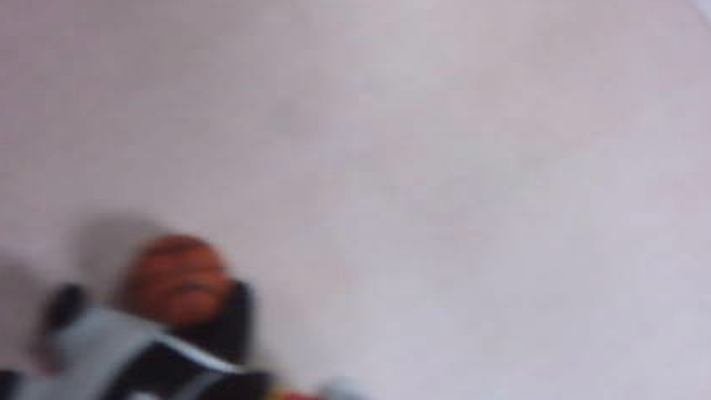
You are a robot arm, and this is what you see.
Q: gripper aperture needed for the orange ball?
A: about 0.6 inches
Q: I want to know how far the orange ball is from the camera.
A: about 4.4 inches
